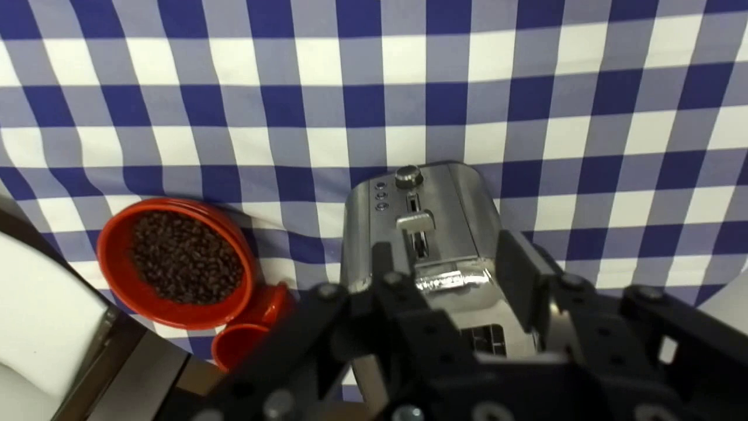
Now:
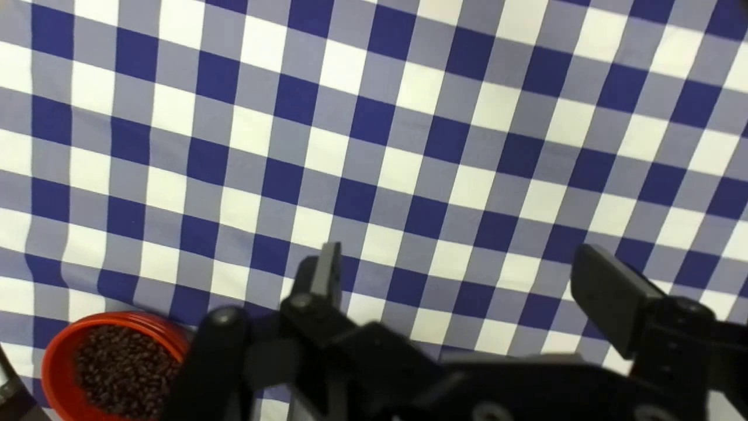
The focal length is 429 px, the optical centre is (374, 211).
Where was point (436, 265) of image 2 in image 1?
[475, 69]
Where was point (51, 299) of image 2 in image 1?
[93, 210]
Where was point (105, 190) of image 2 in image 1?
[95, 80]
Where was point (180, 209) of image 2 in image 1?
[174, 80]
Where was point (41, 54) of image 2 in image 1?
out of view
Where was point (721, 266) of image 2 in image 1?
out of view
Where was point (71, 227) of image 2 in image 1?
[79, 130]
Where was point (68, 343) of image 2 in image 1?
[119, 240]
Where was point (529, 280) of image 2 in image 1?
[597, 56]
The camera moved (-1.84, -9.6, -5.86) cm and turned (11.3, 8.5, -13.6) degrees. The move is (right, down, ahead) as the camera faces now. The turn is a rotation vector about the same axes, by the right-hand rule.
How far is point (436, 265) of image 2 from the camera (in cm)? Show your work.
Same point in image 1: (475, 69)
Lens distortion: small
Without the rotation = (475, 69) rotated by (-11.3, -8.5, 13.6) degrees = (426, 178)
Disparity in y = 178 - 265 = -87 px
Pixels from centre = 178 - 211 = -33 px
Depth = (focal length * move down - pixels from centre * move ahead) / disparity = (429 * (-9.6) - (-33) * (-5.86)) / (-87) = (-4118.4 - 193.38) / (-87) = -4311.78 / (-87) = 49.6 cm
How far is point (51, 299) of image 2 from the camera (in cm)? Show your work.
Same point in image 1: (93, 210)
Lens distortion: small
Without the rotation = (93, 210) rotated by (-11.3, -8.5, 13.6) degrees = (-10, 217)
Disparity in y = 217 - 299 = -82 px
Pixels from centre = 217 - 211 = 6 px
Depth = (focal length * move down - pixels from centre * move ahead) / disparity = (429 * (-9.6) - 6 * (-5.86)) / (-82) = (-4118.4 - (-35.16)) / (-82) = -4083.24 / (-82) = 49.8 cm
